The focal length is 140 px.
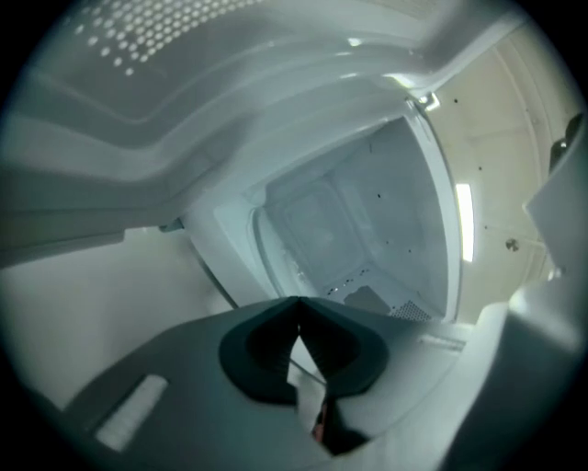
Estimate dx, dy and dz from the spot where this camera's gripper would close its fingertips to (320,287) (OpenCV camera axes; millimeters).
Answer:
(65, 110, 265)

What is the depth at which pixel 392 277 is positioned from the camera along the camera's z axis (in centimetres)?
27.3

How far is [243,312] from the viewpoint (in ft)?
0.242

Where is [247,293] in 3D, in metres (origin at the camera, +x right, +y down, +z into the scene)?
(-0.043, 0.058, 0.116)

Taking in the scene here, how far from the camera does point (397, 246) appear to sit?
213 millimetres

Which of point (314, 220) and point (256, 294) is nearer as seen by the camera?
point (256, 294)

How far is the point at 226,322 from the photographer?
0.200ft

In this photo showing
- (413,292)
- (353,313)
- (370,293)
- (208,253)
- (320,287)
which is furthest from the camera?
(320,287)

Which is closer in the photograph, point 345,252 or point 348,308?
point 348,308

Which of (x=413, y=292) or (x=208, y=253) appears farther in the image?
(x=413, y=292)

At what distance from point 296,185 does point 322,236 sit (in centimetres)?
14.4

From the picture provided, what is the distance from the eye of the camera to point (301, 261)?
350 mm

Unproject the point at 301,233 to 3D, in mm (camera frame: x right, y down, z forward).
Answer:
(18, 7, 340)

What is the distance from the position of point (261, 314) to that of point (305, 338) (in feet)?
0.170

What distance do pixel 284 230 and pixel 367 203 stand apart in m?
0.192

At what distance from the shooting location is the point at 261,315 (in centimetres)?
7.1

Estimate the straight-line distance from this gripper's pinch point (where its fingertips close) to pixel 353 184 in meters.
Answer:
0.222

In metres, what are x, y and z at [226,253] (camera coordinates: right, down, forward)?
(-0.057, 0.020, 0.109)

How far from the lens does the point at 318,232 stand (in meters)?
0.343

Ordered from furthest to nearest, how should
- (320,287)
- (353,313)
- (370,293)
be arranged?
(320,287)
(370,293)
(353,313)

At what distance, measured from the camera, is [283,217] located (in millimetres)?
327

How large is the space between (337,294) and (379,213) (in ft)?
0.787

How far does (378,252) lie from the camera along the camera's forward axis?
29.3 cm

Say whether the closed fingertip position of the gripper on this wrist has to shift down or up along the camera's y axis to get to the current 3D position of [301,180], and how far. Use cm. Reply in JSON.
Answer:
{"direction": "up", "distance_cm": 15.9}

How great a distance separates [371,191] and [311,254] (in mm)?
209

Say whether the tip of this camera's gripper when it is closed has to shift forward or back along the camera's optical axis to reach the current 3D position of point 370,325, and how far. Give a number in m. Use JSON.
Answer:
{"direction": "back", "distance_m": 0.053}

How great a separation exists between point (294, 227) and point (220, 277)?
0.782ft
